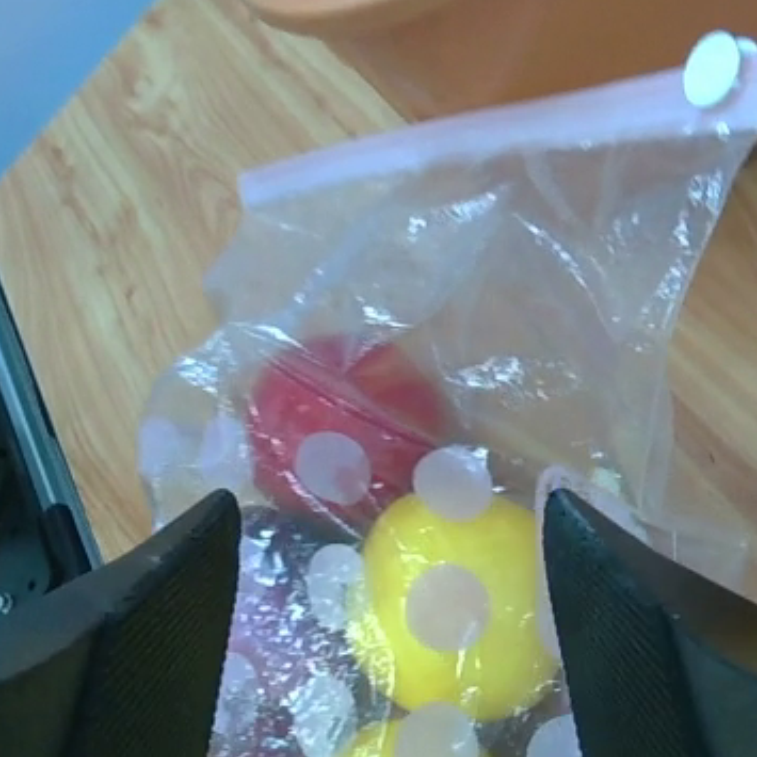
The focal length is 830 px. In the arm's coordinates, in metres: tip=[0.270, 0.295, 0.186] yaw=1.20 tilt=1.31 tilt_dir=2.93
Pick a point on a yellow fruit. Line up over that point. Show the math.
Yellow fruit: pixel (442, 621)
Spot straight below the gripper: (646, 631)
Gap right in the picture ≈ -0.043 m
Gap up in the picture ≈ -0.003 m
Picture right, in the arm's axes = (cos(yaw), sin(yaw)) = (cos(1.20), sin(1.20)) = (0.362, 0.932)
Picture up, in the arm's axes = (-sin(yaw), cos(yaw)) = (-0.932, 0.362)
Move = gap right × picture right + gap up × picture up = -0.043 × (0.362, 0.932) + (-0.003) × (-0.932, 0.362) = (-0.013, -0.041) m
New position = tip + move = (0.270, 0.295) + (-0.013, -0.041) = (0.257, 0.254) m
Length of the move = √((-0.013)² + (-0.041)²) = 0.043 m
Lined up before the move (within 0.02 m)? 0.043 ≥ 0.02, so no
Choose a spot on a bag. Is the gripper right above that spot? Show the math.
Bag: pixel (446, 295)
Spot straight below the gripper: (646, 631)
Gap right in the picture ≈ -0.018 m
Gap up in the picture ≈ 0.082 m
Picture right, in the arm's axes = (cos(yaw), sin(yaw)) = (cos(1.20), sin(1.20)) = (0.362, 0.932)
Picture up, in the arm's axes = (-sin(yaw), cos(yaw)) = (-0.932, 0.362)
Move = gap right × picture right + gap up × picture up = -0.018 × (0.362, 0.932) + 0.082 × (-0.932, 0.362) = (-0.083, 0.013) m
New position = tip + move = (0.270, 0.295) + (-0.083, 0.013) = (0.187, 0.308) m
Length of the move = √((-0.083)² + 0.013²) = 0.084 m
Lined up (within 0.02 m)? 0.084 ≥ 0.02, so no
